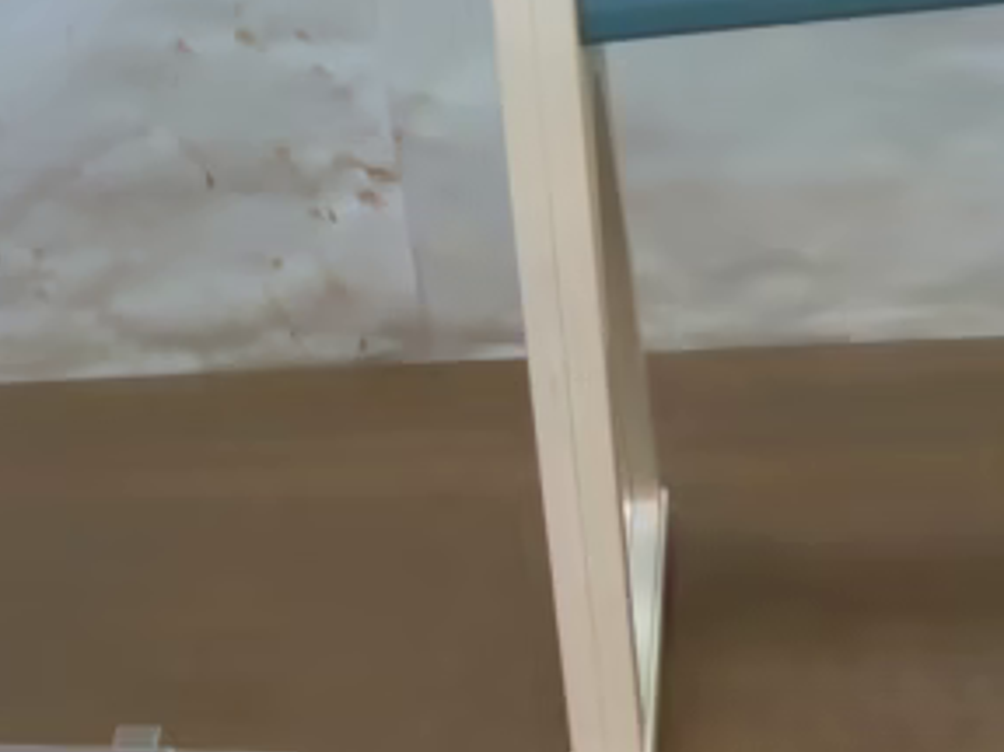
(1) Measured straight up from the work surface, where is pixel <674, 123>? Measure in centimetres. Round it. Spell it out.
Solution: Twelve centimetres.
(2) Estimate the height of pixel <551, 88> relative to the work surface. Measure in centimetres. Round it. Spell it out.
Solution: Twenty centimetres.
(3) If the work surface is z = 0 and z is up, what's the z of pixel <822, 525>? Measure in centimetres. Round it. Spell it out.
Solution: Zero centimetres.
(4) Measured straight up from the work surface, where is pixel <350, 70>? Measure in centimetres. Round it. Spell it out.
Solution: Sixteen centimetres.
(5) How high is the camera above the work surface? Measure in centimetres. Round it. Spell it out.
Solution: Twenty-six centimetres.
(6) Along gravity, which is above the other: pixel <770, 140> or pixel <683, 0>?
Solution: Pixel <683, 0>.
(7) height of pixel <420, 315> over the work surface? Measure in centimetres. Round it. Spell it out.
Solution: Three centimetres.
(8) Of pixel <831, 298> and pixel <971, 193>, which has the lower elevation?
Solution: Pixel <831, 298>.
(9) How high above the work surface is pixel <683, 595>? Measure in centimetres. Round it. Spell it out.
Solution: Zero centimetres.
